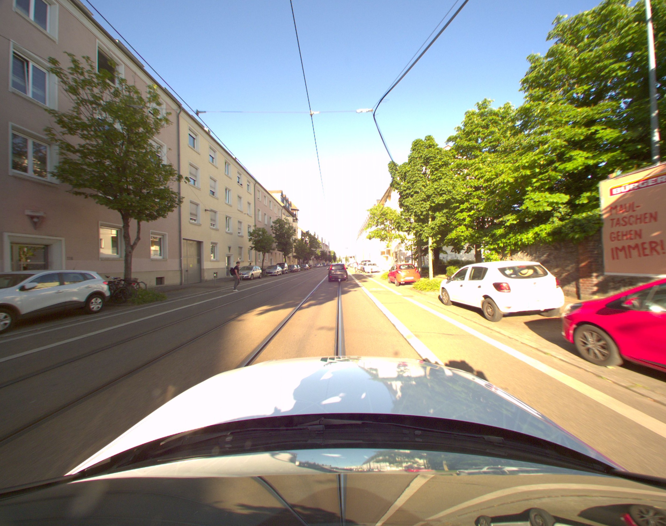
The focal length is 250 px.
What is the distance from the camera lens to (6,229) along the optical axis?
9.28m

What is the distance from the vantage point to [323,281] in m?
20.5

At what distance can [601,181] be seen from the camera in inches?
281

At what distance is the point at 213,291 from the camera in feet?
47.2

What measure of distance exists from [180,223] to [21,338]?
15.4 meters

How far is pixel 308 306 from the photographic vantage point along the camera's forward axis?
855 cm

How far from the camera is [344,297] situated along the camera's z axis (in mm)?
10554

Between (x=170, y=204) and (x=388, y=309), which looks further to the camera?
(x=170, y=204)

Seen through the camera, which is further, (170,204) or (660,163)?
(170,204)

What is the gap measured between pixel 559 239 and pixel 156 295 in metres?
16.8

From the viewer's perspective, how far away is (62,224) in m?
11.2

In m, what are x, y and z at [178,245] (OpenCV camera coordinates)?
(-12.26, -1.24, 19.15)

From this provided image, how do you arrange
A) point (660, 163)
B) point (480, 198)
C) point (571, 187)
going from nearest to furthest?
point (660, 163) < point (571, 187) < point (480, 198)

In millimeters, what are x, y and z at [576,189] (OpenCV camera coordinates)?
(8917, -2645, 9283)

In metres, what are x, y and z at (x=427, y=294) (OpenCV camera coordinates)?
(4.24, 1.54, 11.76)

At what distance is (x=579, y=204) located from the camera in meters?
8.83

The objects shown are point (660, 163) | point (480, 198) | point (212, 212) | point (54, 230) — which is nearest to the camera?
point (660, 163)

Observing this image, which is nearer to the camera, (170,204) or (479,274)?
(479,274)

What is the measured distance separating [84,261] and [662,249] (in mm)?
20889

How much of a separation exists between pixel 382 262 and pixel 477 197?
29.4 m

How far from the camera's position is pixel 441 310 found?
7.99 meters

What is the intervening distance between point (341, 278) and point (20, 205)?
53.6 ft

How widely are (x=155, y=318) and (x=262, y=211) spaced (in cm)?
3524
